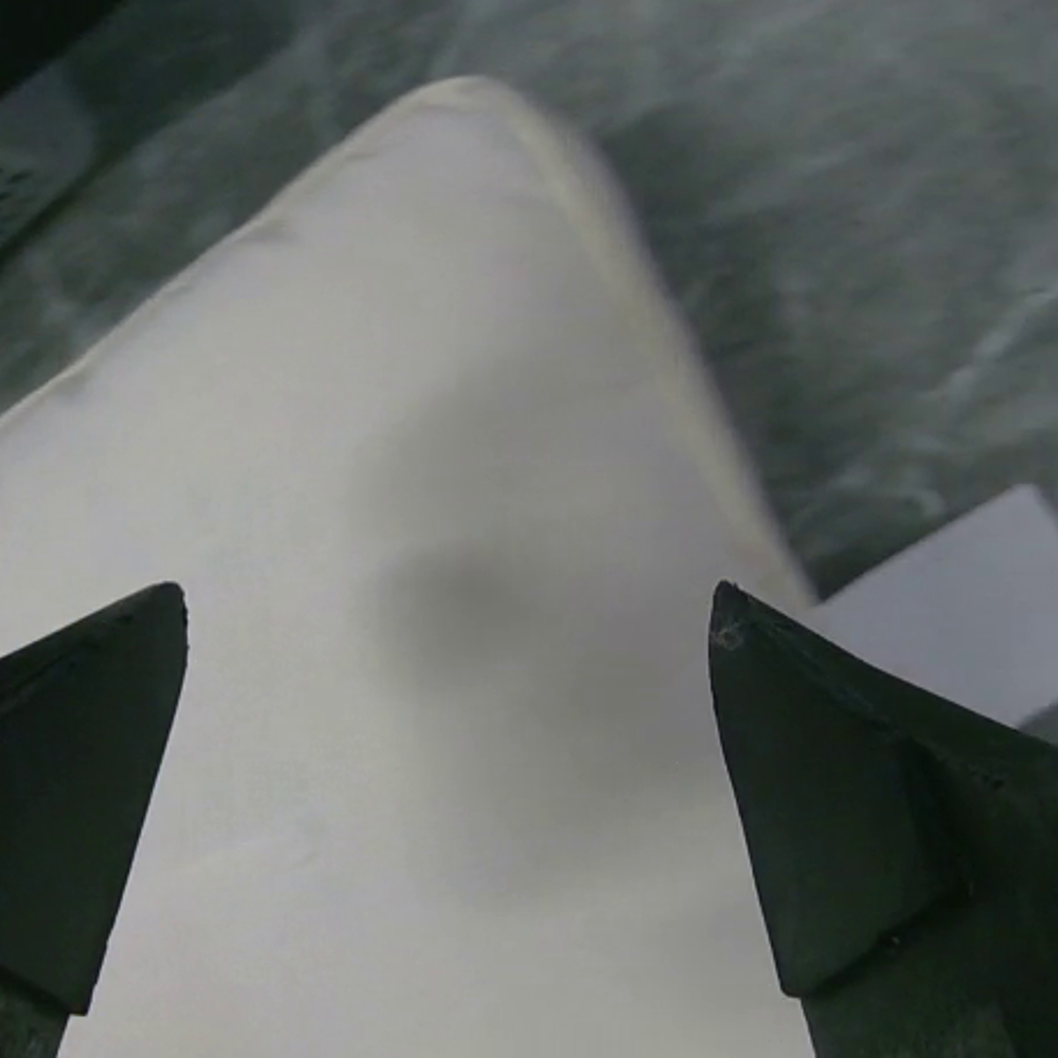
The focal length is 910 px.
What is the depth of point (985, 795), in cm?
6.9
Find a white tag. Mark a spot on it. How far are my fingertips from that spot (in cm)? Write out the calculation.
Where the fingertips would meet: pixel (442, 611), depth ≈ 14.9 cm
White tag: pixel (978, 607), depth ≈ 23.2 cm
Ahead = object depth - fingertip depth = 23.2 - 14.9 = 8.3 cm
Right of the fingertips ≈ 13.5 cm
Down from the fingertips ≈ 1.0 cm
Distance = sqrt(ahead^2 + right^2 + down^2) = sqrt(8.3^2 + 13.5^2 + 1.0^2) = 15.9 cm
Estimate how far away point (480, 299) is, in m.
0.200
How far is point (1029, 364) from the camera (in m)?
0.227
